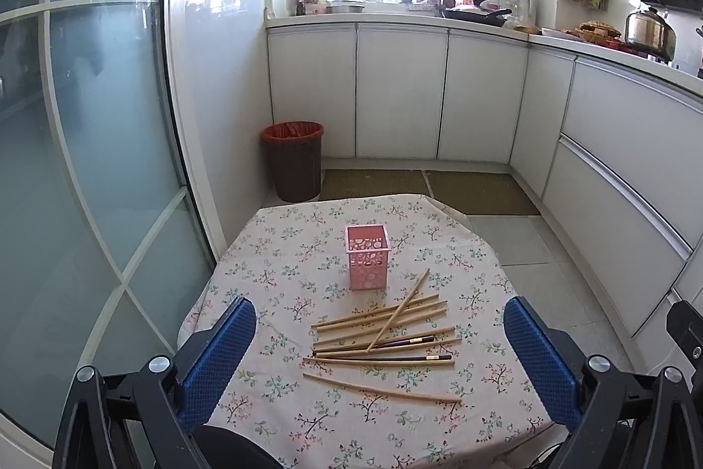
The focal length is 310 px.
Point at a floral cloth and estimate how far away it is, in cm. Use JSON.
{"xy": [341, 441], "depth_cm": 32.8}
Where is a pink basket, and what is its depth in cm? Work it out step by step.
Position in the image: (360, 271)
Endpoints: (366, 225), (370, 289)
Size in pixels = √((370 - 366)² + (289 - 225)²) = 64 px
Actual size ≈ 12.0 cm
Depth = focal length × actual size / size in pixels = 310 × 12.0 / 64 = 58.1 cm
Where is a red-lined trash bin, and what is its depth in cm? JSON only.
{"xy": [291, 145], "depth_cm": 112.9}
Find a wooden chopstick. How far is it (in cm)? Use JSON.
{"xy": [446, 398], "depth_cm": 38.2}
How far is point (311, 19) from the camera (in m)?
1.076
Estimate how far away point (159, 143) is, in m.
0.418
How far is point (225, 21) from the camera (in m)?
0.733
